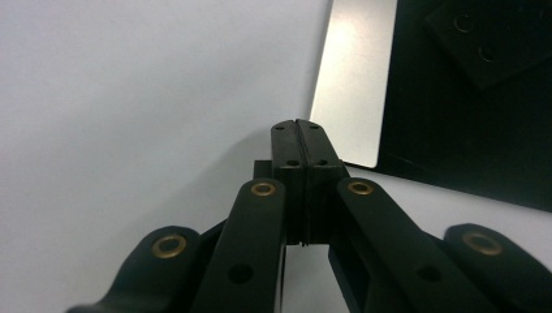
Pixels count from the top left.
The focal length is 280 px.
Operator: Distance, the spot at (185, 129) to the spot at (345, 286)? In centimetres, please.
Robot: ~7.8 centimetres
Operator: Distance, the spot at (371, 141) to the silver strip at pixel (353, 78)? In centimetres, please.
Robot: ~2.9 centimetres
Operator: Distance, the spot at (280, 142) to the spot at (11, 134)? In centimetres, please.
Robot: ~9.9 centimetres
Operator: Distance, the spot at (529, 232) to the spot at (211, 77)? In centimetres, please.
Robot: ~14.4 centimetres
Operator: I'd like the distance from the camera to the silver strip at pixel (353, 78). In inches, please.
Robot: The depth is 4.8 inches.
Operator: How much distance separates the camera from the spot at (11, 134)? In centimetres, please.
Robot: That's 10.2 centimetres.
